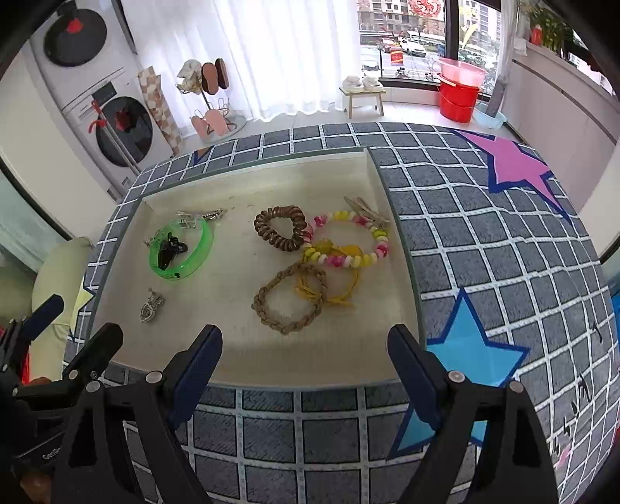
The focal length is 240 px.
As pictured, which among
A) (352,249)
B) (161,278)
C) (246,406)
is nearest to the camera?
(246,406)

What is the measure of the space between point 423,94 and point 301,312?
1973mm

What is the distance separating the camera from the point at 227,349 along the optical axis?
0.166m

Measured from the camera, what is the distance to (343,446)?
121 millimetres

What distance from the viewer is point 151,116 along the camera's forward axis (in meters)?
1.192

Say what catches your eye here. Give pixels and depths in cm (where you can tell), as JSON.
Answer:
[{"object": "braided tan bracelet", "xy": [287, 302]}, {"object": "green bangle", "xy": [201, 251]}, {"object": "yellow cord", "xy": [345, 287]}, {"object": "brown coil hair tie", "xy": [278, 226]}, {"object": "silver pendant", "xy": [150, 306], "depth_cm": 19.4}, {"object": "pink-yellow bead bracelet", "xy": [349, 240]}]

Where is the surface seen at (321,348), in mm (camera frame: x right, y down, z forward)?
(12, 58, 157)

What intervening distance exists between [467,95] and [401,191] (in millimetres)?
1652

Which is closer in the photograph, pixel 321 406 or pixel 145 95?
pixel 321 406

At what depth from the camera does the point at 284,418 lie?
5.40 inches

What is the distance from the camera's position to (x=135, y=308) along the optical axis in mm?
200

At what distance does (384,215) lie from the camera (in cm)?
19.5

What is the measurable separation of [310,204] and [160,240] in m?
0.163

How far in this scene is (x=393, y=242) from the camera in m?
0.173

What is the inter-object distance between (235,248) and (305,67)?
64.10 inches

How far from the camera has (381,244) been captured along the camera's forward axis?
183 mm

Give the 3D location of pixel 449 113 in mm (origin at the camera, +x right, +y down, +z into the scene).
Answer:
(1040, -1076, 1207)
